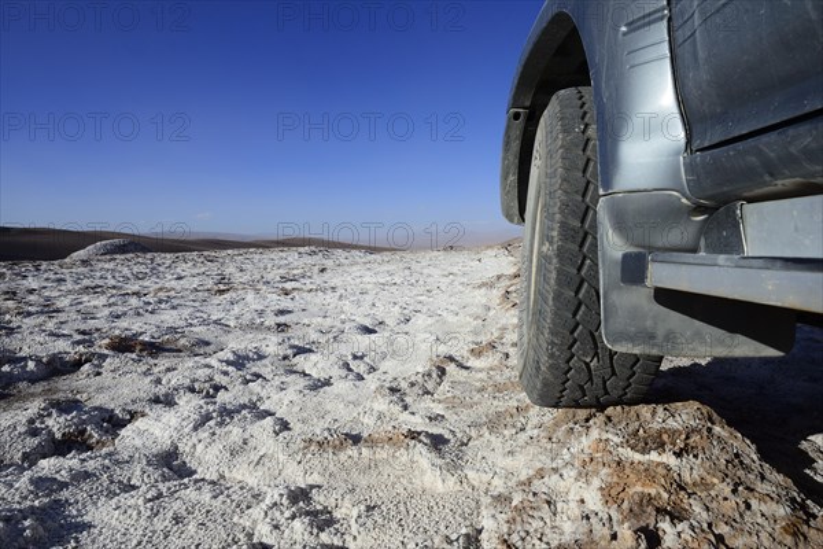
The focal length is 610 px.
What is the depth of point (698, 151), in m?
1.02
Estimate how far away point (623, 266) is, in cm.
110.3
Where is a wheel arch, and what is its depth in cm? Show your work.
Location: (534, 96)
Edges: (504, 214), (567, 11)
Size in pixels = √((567 - 504)² + (214 - 11)²) = 213 px
Real size ≈ 59.4 cm
Distance from the camera = focal length · real size / size in pixels = 610 · 59.4 / 213 = 170.1 cm
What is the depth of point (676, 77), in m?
1.04
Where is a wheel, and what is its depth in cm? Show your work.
Location: (568, 272)
Edges: (557, 94), (579, 404)
Size in pixels = √((579 - 557)² + (404 - 94)²) = 311 px
Real size ≈ 64.8 cm
Distance from the camera = focal length · real size / size in pixels = 610 · 64.8 / 311 = 127.1 cm
